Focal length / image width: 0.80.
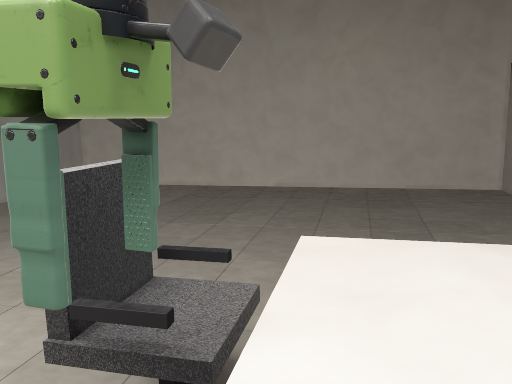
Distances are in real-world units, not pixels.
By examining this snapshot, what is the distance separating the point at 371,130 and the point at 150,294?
242.01 inches

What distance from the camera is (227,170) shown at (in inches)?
312.72

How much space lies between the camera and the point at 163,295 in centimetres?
173.5

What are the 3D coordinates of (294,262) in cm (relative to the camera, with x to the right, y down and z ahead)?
(12.3, 22.6, 133.0)

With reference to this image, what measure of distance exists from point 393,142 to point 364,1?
2.387 meters

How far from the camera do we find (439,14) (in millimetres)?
6638

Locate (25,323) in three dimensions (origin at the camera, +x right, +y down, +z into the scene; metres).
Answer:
(-1.438, 0.820, 2.588)

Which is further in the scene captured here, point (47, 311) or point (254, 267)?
point (254, 267)

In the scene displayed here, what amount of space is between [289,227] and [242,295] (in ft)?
10.102

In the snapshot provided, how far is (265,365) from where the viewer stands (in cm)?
77.3

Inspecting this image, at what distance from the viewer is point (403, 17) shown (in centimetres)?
677.0

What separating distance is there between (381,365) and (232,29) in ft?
2.414

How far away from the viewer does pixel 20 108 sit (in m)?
0.205

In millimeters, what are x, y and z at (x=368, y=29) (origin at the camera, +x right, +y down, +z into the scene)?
(1879, -2713, 6927)

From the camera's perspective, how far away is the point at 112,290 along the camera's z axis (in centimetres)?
161.4

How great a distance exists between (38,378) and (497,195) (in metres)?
6.527

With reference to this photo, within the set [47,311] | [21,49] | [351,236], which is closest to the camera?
[21,49]

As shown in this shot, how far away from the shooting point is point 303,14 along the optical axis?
7.135 meters

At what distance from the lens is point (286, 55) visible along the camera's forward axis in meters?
7.319

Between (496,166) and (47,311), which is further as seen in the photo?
(496,166)

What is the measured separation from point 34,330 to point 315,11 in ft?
21.224

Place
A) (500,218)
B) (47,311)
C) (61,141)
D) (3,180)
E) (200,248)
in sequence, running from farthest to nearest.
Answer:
1. (61,141)
2. (3,180)
3. (500,218)
4. (200,248)
5. (47,311)
